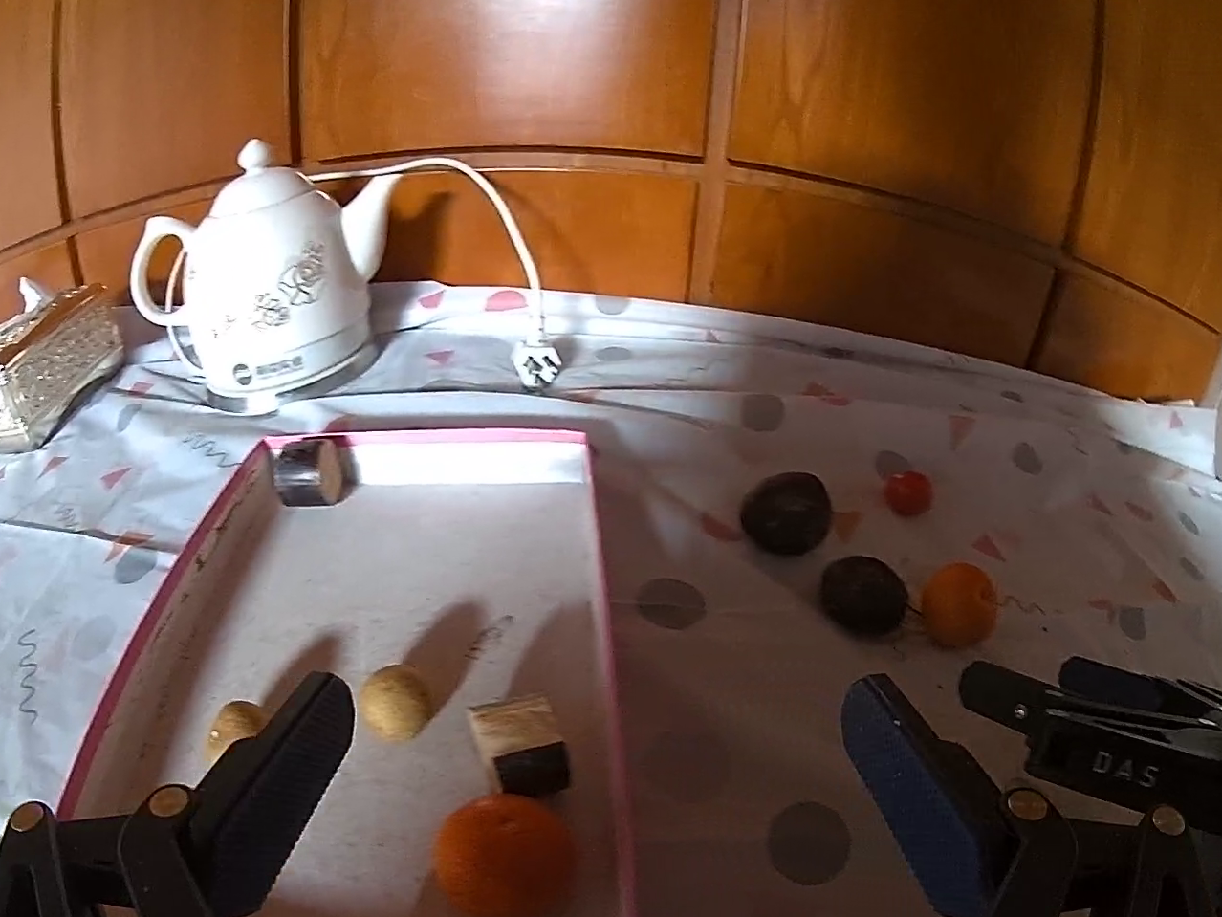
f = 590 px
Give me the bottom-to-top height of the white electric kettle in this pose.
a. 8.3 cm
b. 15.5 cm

b.

